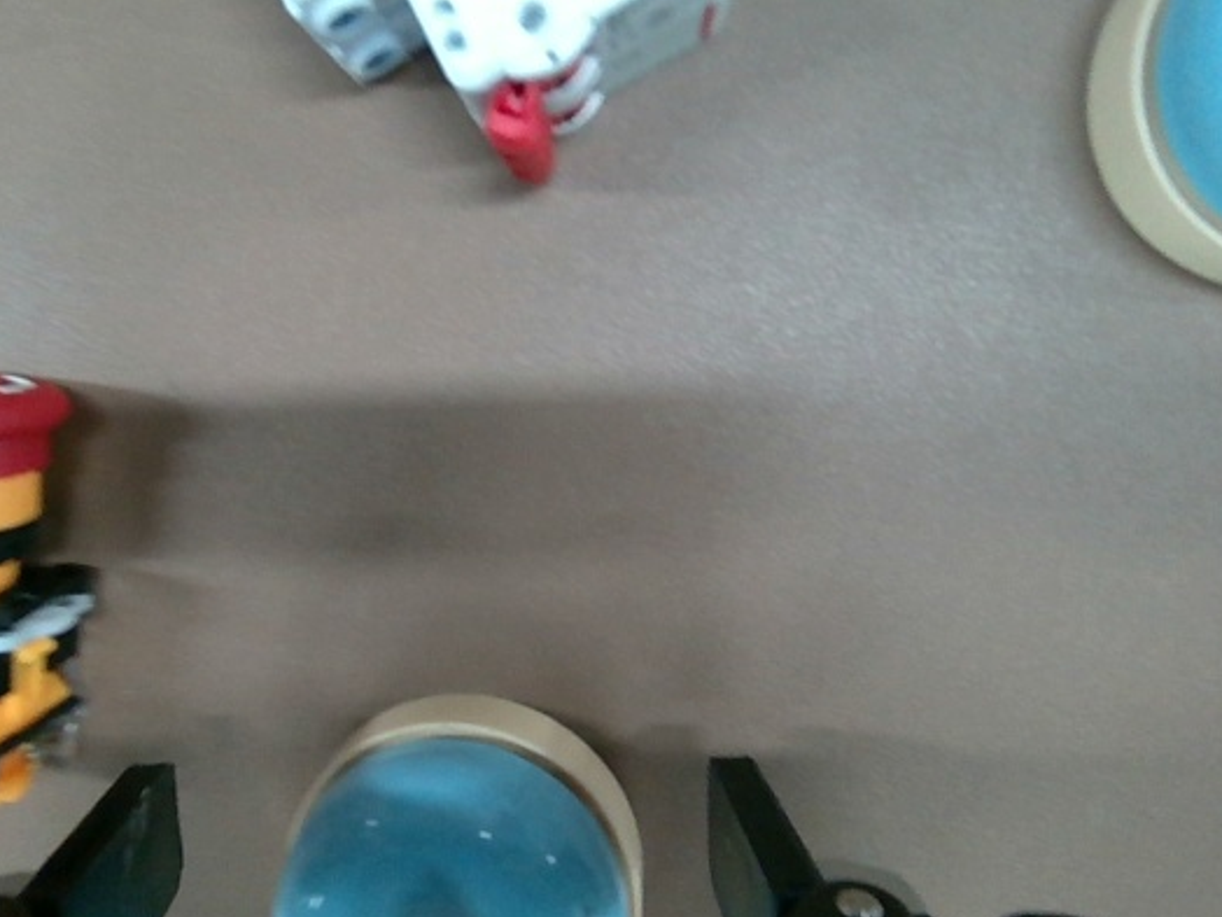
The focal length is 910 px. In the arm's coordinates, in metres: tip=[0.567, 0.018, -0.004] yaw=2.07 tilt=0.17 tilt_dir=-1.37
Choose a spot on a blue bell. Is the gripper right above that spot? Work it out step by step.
Blue bell: pixel (455, 869)
Spot straight below the gripper: (442, 777)
Offset right in the picture ≈ 0.008 m
Offset up in the picture ≈ -0.001 m
Picture right, in the arm's axes = (cos(yaw), sin(yaw)) = (cos(2.07), sin(2.07)) = (-0.479, 0.878)
Picture up, in the arm's axes = (-sin(yaw), cos(yaw)) = (-0.878, -0.479)
Move = offset right × picture right + offset up × picture up = 0.008 × (-0.479, 0.878) + (-0.001) × (-0.878, -0.479) = (-0.003, 0.008) m
Target = tip + move = (0.567, 0.018) + (-0.003, 0.008) = (0.564, 0.026) m
Length of the move = √((-0.003)² + 0.008²) = 0.009 m
Lined up (within 0.02 m)? 0.009 < 0.02, so yes
